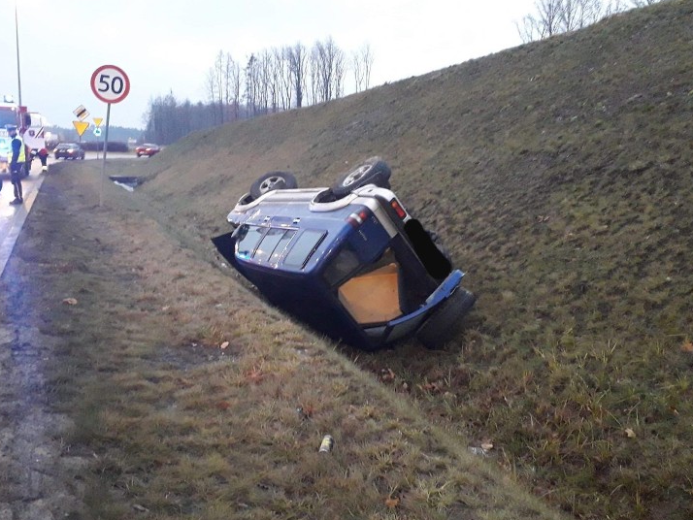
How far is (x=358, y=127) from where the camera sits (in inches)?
827

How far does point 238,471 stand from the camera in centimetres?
367

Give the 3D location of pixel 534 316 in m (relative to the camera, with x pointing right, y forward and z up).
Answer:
(2.01, 6.73, -0.61)

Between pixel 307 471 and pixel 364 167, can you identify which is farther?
pixel 364 167

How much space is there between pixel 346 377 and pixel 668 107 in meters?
7.28

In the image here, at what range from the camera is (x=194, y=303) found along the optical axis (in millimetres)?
7060

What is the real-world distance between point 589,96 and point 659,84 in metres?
1.50

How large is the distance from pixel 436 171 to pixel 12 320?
28.8 ft

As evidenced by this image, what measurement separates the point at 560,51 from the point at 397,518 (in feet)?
49.2

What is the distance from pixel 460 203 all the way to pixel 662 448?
6.34 meters

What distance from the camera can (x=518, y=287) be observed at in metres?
7.32

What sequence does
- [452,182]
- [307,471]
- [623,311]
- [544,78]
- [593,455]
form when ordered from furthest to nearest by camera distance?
[544,78]
[452,182]
[623,311]
[593,455]
[307,471]

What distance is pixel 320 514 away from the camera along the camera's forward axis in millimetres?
3368

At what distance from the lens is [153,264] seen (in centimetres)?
894

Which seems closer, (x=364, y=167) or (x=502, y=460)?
(x=502, y=460)

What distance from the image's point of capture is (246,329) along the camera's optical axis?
619 cm

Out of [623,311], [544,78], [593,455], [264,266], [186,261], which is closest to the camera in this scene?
[593,455]

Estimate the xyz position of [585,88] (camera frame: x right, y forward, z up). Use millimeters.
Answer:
(4736, 12373, 3399)

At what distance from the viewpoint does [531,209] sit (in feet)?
29.2

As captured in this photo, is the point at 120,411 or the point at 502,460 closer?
the point at 120,411

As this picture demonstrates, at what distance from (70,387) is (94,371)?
39 cm

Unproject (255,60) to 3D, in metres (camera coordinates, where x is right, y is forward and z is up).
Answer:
(-11.66, 78.69, 25.60)

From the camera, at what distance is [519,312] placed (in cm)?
692
